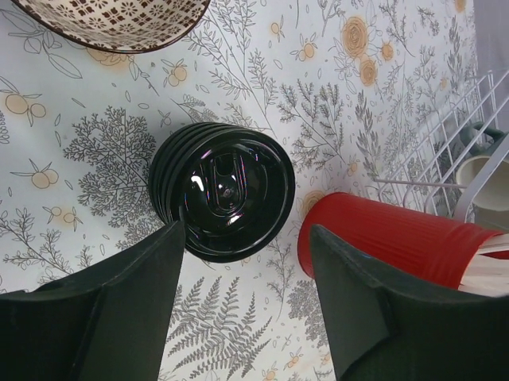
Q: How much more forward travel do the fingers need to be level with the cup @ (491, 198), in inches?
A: 7.3 inches.
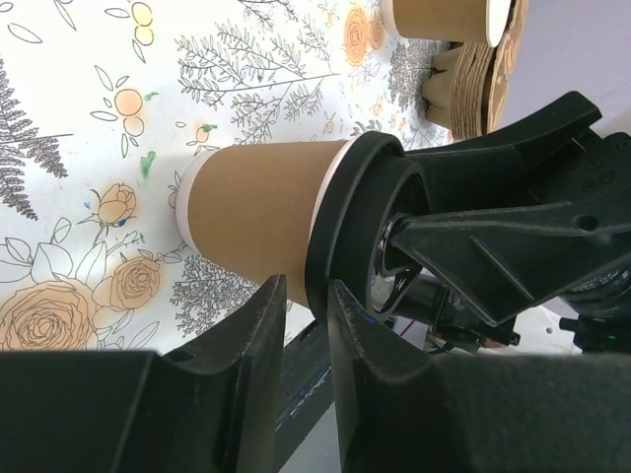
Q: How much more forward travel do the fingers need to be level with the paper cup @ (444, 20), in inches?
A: 10.0 inches.
